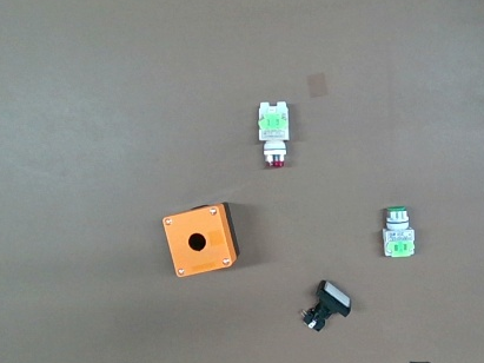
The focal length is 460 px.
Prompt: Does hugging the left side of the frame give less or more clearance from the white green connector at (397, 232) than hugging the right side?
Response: more

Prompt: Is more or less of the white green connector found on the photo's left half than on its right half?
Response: less

